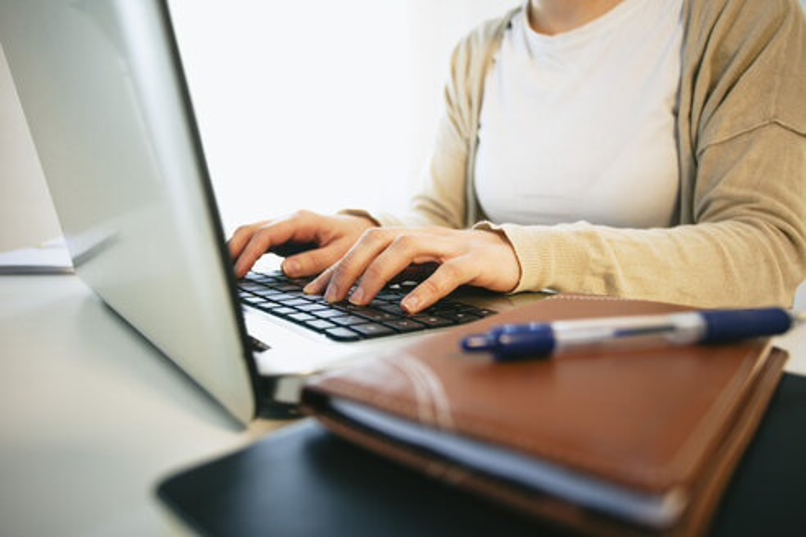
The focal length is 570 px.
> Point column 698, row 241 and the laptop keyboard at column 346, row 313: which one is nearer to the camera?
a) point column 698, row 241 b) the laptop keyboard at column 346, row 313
b
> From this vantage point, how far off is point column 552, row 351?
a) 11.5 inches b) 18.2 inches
a
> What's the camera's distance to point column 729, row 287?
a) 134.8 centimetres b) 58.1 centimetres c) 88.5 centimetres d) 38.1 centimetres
b
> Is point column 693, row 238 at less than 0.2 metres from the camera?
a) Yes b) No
b
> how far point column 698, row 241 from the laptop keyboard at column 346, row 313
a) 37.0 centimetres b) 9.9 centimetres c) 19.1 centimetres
a
